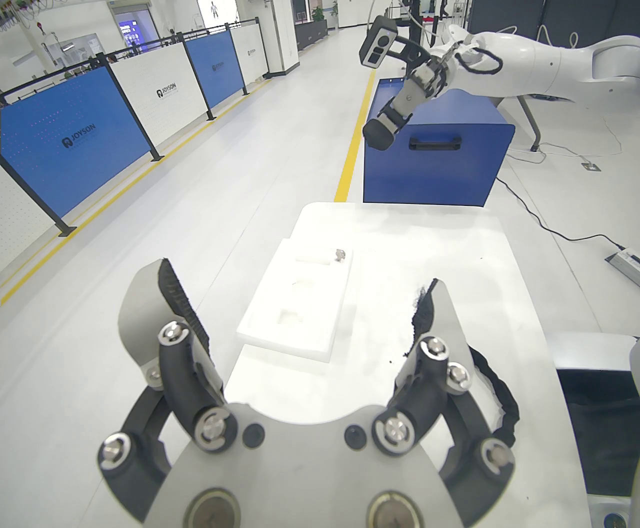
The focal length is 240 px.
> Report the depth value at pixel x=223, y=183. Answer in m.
Around 2.31 metres
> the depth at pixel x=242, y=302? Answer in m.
Around 1.37 metres
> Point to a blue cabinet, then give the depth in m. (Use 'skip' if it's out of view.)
x=439, y=165, 0.72 metres
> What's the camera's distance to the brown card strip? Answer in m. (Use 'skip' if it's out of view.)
skip
